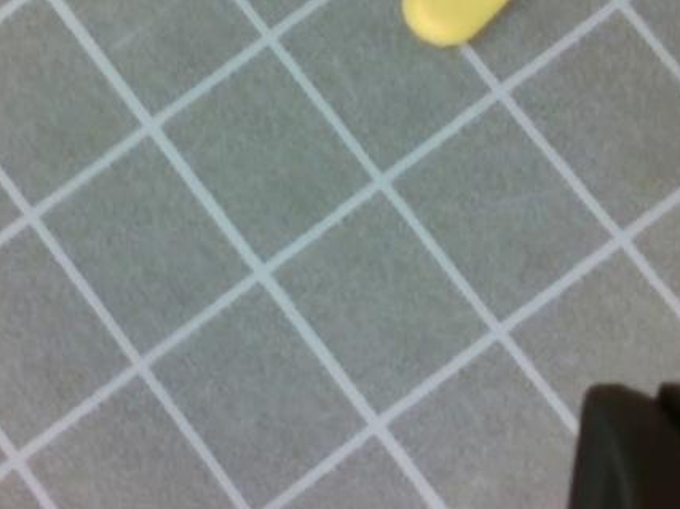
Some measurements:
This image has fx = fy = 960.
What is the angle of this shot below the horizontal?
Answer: 86°
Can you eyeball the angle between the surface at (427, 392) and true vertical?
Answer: 90°
